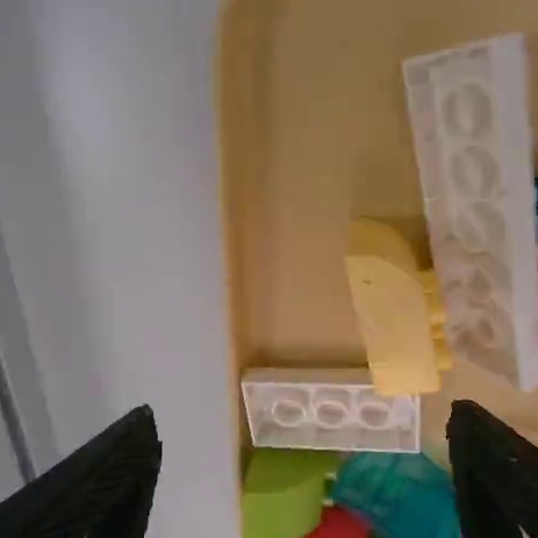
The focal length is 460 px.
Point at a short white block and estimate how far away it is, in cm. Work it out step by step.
Pixel: (329, 409)
Edges: (245, 410), (420, 410)
Apparent span = 420 - 245 = 175 px
Physical span ≈ 6.6 cm
Distance from the camera = focal length × physical span / apparent span = 460 × 6.6 / 175 = 17.3 cm
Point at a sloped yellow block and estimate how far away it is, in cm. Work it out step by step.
Pixel: (393, 329)
Edges: (378, 221), (416, 396)
Apparent span = √((416 - 378)² + (396 - 221)²) = 179 px
Physical span ≈ 5.6 cm
Distance from the camera = focal length × physical span / apparent span = 460 × 5.6 / 179 = 14.4 cm
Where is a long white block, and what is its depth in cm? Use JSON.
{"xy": [480, 212], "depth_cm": 12.8}
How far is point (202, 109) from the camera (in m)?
0.14
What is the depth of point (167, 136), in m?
0.15
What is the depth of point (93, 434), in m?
0.21
